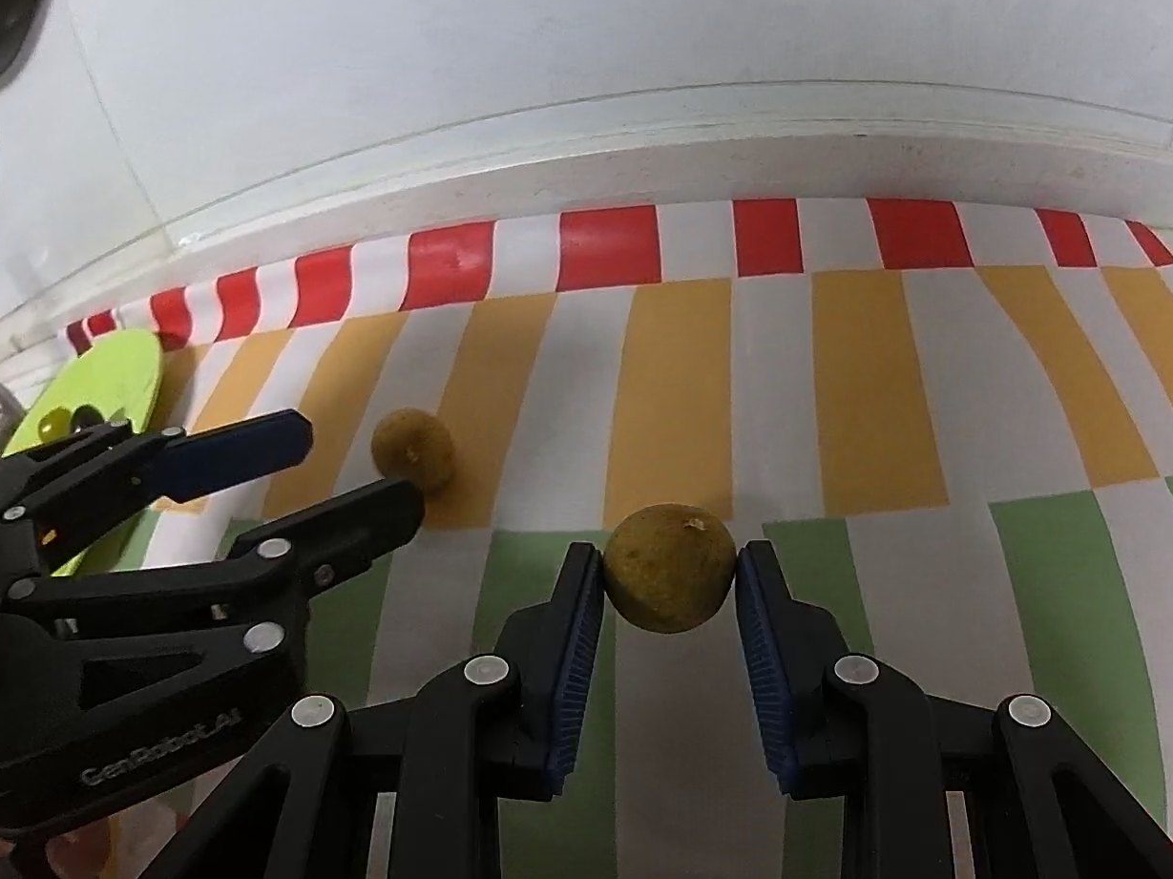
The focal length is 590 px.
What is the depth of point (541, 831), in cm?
10.7
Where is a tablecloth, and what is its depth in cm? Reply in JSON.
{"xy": [852, 394], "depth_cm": 18.3}
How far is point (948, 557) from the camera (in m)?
0.143
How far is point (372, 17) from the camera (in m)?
0.184
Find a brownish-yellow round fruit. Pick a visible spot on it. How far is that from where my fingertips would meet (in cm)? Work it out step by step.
Where the fingertips would meet: pixel (674, 563), depth ≈ 12.9 cm
Brownish-yellow round fruit: pixel (671, 568), depth ≈ 10.8 cm
Ahead = object depth - fingertip depth = 10.8 - 12.9 = -2.1 cm
Right of the fingertips ≈ -0.1 cm
Down from the fingertips ≈ -0.5 cm
Total distance = √(ahead² + right² + down²) = √((-2.1)² + (-0.1)² + (-0.5)²) = 2.2 cm
